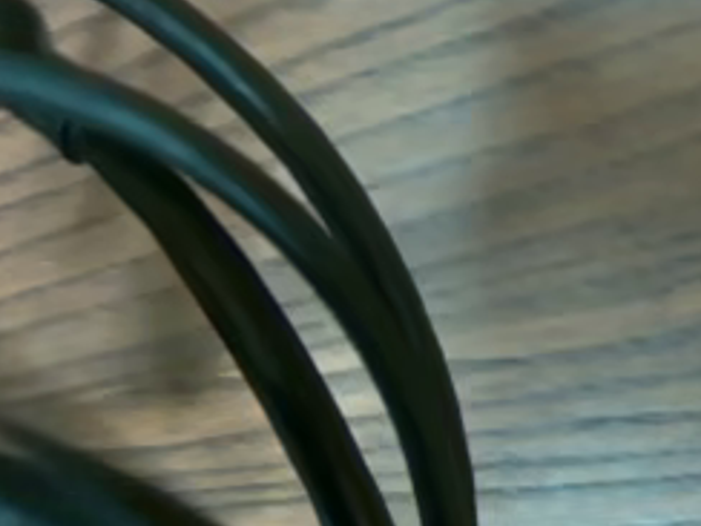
Guess how far point column 590, row 297 is from the lens.
a: 348 mm b: 73 mm c: 159 mm
c
distance camera point column 392, row 194
a: 282 mm b: 165 mm
b
Along the viewing direction, how far away is point column 558, row 495?
a: 171 mm b: 86 mm
a
What is the distance between the camera and point column 475, row 64?
a: 155 mm b: 217 mm
a
How much distance separates the camera from point column 489, row 484?
a: 103 mm b: 60 mm c: 174 mm d: 36 mm
c
Range to point column 461, row 139?
a: 159 mm b: 35 mm c: 16 mm d: 74 mm
a
Camera distance of point column 504, row 87?
a: 47 mm b: 86 mm c: 154 mm d: 278 mm
c
What's the straight distance from point column 475, row 64 over to point column 558, row 495?
a: 304 mm b: 41 mm c: 80 mm d: 156 mm
c
